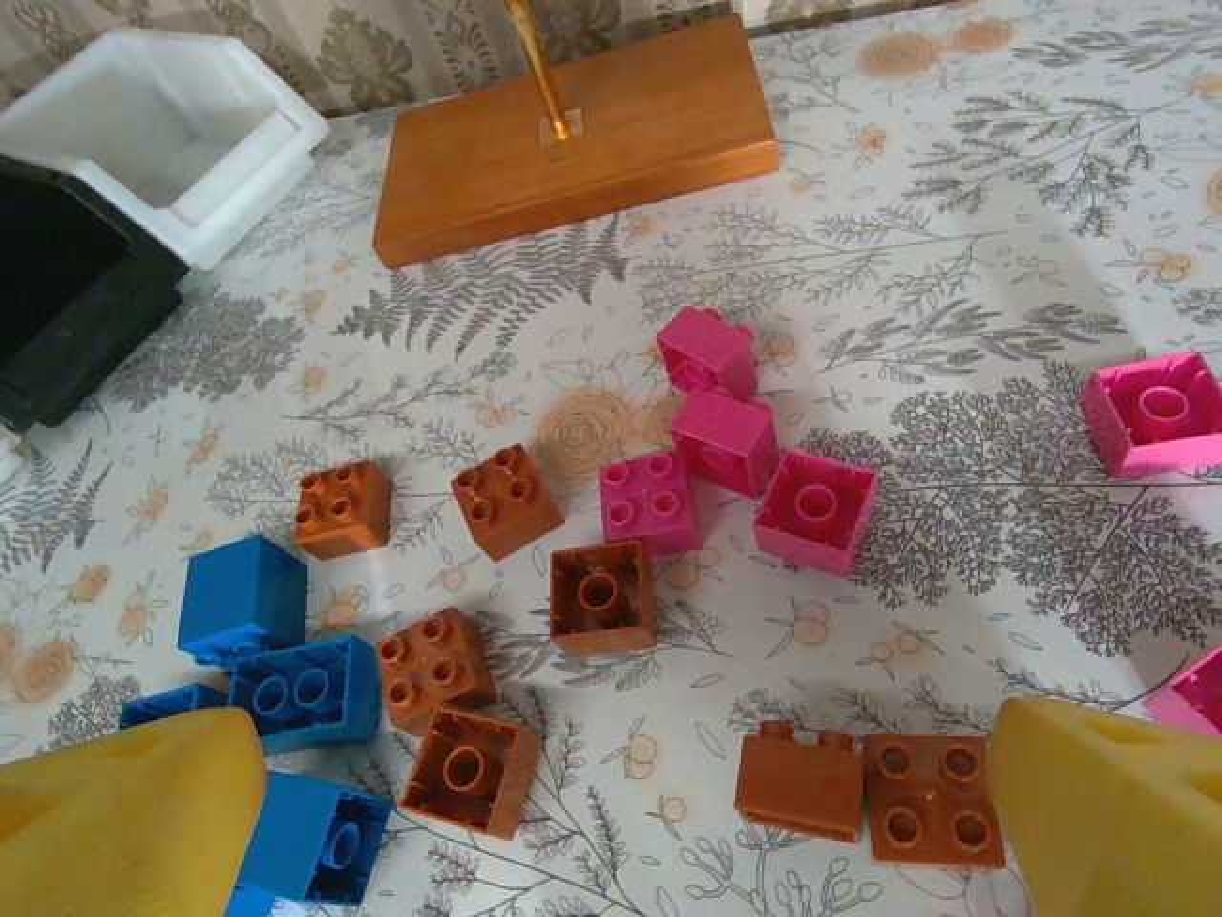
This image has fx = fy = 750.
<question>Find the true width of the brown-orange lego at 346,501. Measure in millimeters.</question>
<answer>37 millimeters.</answer>
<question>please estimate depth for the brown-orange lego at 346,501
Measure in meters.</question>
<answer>0.293 meters.</answer>
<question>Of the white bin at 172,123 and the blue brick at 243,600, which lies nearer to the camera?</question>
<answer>The blue brick.</answer>
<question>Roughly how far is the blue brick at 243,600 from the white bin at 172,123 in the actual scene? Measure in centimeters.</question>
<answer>43.1 centimeters.</answer>
